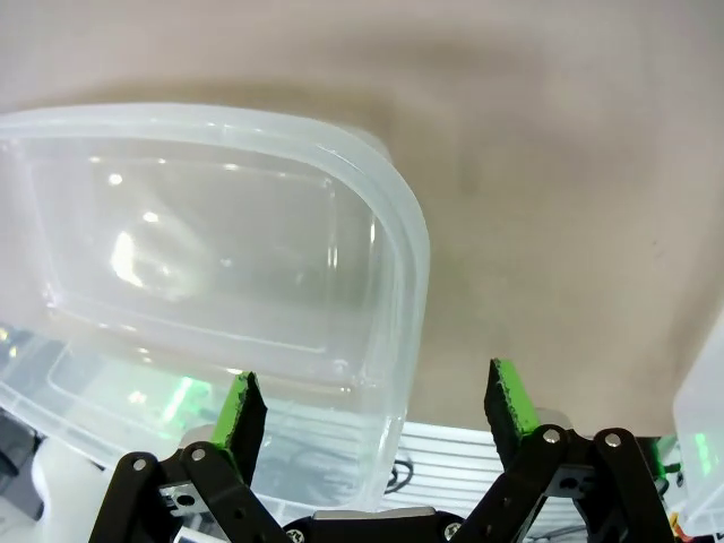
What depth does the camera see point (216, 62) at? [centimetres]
Point (216, 62) sits about 16.9 cm away.
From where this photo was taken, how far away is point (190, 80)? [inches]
Somewhere near 6.9 in.
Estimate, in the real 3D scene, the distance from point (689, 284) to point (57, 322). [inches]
Looks like 18.4 in.
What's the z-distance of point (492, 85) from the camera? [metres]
Maybe 0.156 m.
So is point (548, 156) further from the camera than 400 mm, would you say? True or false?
false
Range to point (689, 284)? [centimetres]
Estimated at 18.0 cm.
